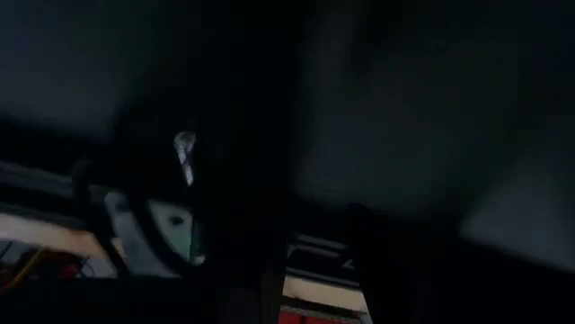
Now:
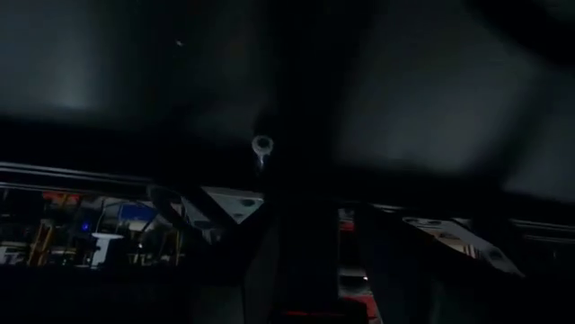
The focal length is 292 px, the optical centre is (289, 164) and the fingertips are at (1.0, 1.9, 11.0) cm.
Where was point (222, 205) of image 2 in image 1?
[159, 219]
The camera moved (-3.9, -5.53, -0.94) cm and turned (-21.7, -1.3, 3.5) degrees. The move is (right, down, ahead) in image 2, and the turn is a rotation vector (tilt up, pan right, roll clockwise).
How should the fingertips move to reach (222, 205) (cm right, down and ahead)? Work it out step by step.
In image 1: (159, 219)
Lens distortion: small
With the camera's turn undone = (159, 219) rotated by (21.7, 1.3, -3.5) degrees = (168, 115)
Disparity in y = 115 - 205 = -90 px
Pixels from centre = 115 - 164 = -49 px
Depth = (focal length * move down - pixels from centre * move ahead) / disparity = (292 * (-5.53) - (-49) * (-0.94)) / (-90) = (-1614.76 - 46.06) / (-90) = -1660.82 / (-90) = 18.5 cm
Right of the camera = (x - centre x) * depth / focal length = (222 - 289) * 18.5 / 292 = -4.2 cm
Down from the camera = (y - centre y) * depth / focal length = (205 - 164) * 18.5 / 292 = 2.6 cm
Offset = (right, down, depth) - fingertips = (-4.2, 2.6, 18.5) - (1.0, 1.9, 11.0) = (-5.2, 0.7, 7.5) cm
If I closed now, would that point be between the fingertips? no
